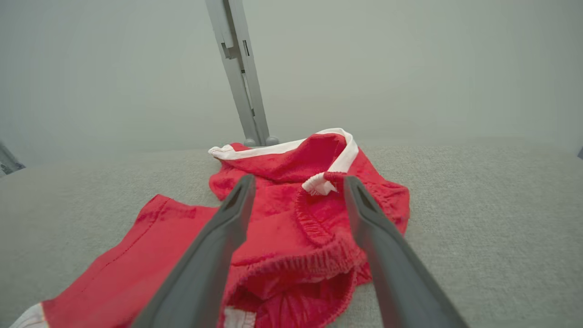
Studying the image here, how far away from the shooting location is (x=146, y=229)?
0.709 feet

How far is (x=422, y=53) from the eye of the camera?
1.659 feet

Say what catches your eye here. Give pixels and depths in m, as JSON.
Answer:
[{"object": "grey metal post", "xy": [237, 72], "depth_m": 0.579}, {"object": "shorts", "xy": [282, 219], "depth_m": 0.194}]

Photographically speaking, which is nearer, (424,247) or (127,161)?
(424,247)

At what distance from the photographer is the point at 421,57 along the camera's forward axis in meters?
0.511

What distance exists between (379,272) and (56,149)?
112.8cm

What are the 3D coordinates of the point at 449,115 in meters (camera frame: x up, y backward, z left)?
(0.124, -0.576, -0.409)

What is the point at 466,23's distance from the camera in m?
0.464

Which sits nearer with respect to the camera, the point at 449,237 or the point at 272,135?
the point at 449,237

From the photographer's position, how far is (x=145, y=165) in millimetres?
359

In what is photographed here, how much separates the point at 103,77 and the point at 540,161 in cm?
93.4

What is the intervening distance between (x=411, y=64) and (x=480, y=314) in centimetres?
52.9

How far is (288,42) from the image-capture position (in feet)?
1.720

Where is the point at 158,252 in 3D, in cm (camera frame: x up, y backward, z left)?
(-7.9, -19.6, 11.7)

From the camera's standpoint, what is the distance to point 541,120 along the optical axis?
1.829 feet

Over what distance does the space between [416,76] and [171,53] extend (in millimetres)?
611

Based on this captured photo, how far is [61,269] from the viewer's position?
20.4 centimetres

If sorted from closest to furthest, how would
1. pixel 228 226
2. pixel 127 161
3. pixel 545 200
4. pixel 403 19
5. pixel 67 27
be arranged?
pixel 228 226 → pixel 545 200 → pixel 127 161 → pixel 403 19 → pixel 67 27
